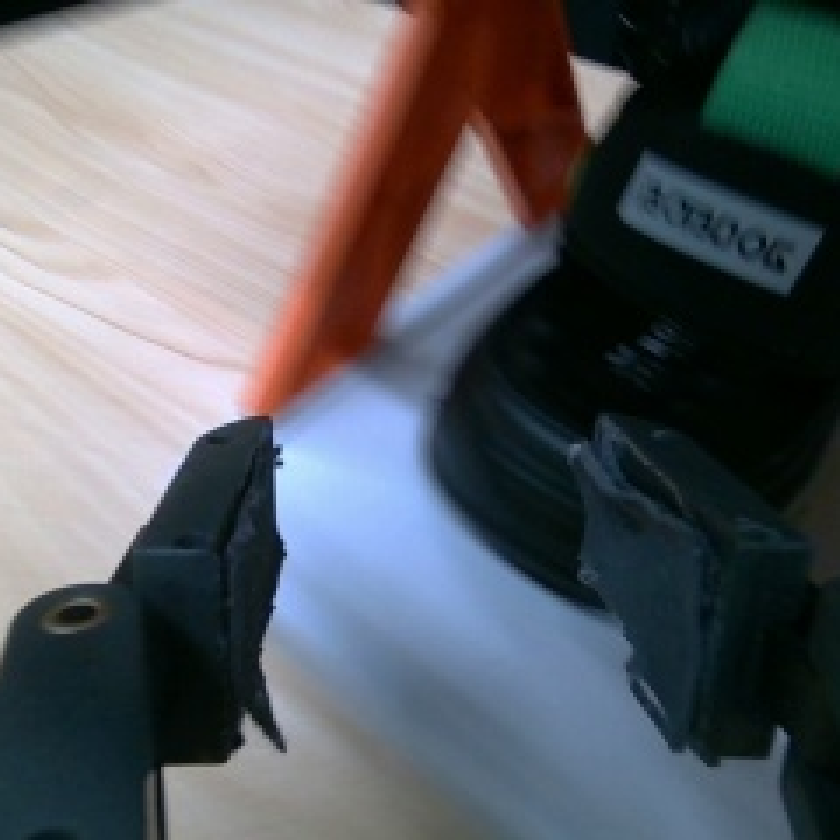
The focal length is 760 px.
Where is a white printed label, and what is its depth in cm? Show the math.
Location: (698, 218)
Endpoints: (629, 187), (806, 264)
Apparent size = √((806 − 629)² + (264 − 187)²) = 193 px
Physical size ≈ 2.6 cm
Depth = focal length × physical size ÷ apparent size = 760 × 2.6 ÷ 193 = 10.2 cm
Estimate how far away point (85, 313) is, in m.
0.22
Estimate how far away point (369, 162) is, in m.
0.15
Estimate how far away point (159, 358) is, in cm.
20.3
